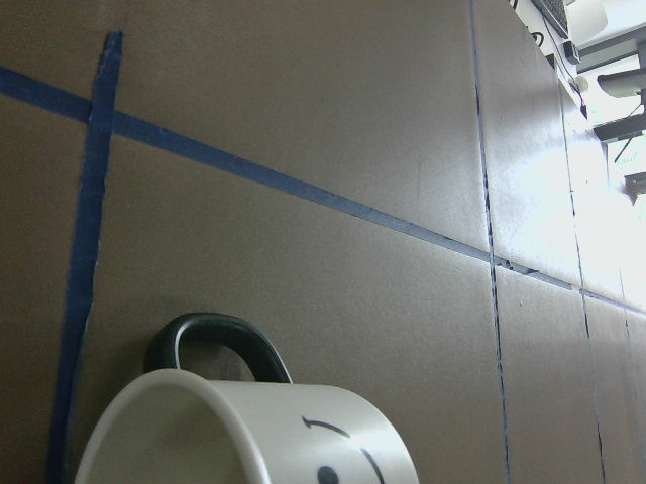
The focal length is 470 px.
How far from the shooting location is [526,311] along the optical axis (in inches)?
21.42

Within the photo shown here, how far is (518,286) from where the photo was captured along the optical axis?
0.534 metres

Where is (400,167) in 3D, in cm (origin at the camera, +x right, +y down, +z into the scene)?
(6.1, -6.0, 36.8)

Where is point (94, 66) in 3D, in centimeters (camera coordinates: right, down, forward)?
(-9.3, -7.3, 19.1)

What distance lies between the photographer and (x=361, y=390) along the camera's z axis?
293 mm

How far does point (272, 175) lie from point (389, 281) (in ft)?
0.410

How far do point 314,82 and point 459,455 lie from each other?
0.309m

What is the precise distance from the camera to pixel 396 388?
323 millimetres

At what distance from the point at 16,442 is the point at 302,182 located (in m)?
0.184

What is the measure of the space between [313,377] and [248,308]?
0.198 ft

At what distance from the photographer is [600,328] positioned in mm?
828

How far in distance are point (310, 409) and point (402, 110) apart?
0.944ft

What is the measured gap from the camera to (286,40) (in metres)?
0.285

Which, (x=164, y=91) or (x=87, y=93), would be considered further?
(x=164, y=91)

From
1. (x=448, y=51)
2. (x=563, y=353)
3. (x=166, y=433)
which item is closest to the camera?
(x=166, y=433)

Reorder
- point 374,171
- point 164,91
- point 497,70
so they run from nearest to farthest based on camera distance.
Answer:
point 164,91 < point 374,171 < point 497,70

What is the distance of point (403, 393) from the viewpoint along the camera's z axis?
0.329 m

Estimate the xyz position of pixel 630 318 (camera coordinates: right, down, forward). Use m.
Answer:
(0.702, 0.170, 1.067)

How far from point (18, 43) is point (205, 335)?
13.2cm

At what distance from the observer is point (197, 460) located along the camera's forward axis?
0.567 ft

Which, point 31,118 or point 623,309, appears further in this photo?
point 623,309

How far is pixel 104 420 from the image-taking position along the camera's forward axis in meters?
0.162
